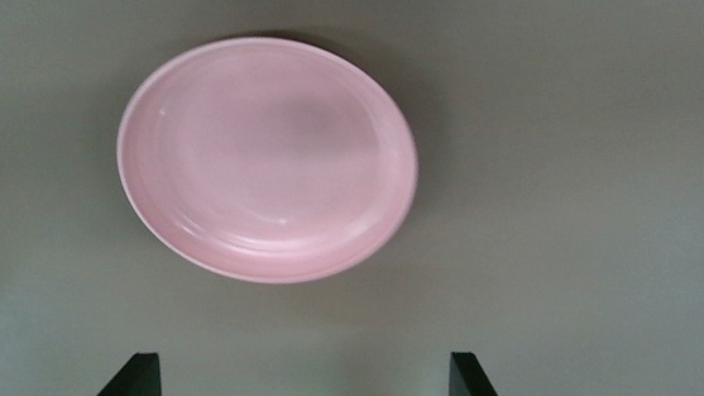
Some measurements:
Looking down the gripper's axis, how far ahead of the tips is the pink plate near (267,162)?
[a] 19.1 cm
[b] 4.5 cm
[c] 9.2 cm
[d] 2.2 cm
[a] 19.1 cm
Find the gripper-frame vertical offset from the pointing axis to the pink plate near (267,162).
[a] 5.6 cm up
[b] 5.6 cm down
[a] 5.6 cm up
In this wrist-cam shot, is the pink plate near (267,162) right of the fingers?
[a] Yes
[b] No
[b] No
